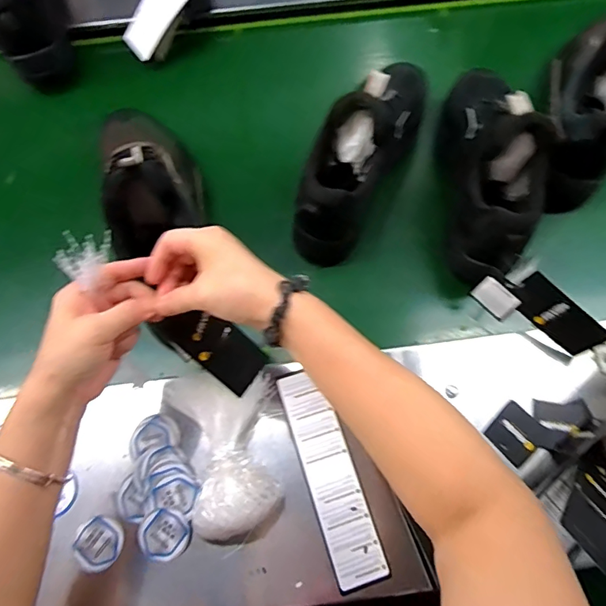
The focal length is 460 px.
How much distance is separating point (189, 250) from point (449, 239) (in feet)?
1.165

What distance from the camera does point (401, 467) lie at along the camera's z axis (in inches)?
12.66

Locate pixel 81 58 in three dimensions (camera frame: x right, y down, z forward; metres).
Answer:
(-0.329, -0.363, 0.676)

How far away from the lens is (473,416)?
1.621ft

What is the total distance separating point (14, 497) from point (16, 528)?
0.076 ft

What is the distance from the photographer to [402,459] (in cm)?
32.2

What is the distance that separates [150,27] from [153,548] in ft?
2.179

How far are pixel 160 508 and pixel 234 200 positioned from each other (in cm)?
39.0

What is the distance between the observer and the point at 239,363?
1.517ft

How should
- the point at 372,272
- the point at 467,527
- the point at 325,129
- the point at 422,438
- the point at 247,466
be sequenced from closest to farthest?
the point at 467,527, the point at 422,438, the point at 247,466, the point at 325,129, the point at 372,272

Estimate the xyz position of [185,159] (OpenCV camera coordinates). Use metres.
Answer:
(-0.147, -0.180, 0.571)

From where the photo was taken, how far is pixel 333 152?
51.6 cm

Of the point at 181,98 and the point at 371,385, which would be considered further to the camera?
the point at 181,98

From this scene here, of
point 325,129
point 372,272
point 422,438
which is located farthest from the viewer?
point 372,272

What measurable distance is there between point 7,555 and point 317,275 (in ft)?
1.319

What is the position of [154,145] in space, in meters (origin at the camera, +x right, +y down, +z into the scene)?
(-0.180, -0.191, 0.552)

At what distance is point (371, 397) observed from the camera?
334mm

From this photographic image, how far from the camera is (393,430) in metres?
0.327

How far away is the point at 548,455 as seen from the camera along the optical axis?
1.563ft

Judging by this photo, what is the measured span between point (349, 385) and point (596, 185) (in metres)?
0.468

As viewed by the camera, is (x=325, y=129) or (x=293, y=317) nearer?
(x=293, y=317)

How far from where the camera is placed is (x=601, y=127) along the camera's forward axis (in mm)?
512

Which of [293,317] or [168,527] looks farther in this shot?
[168,527]
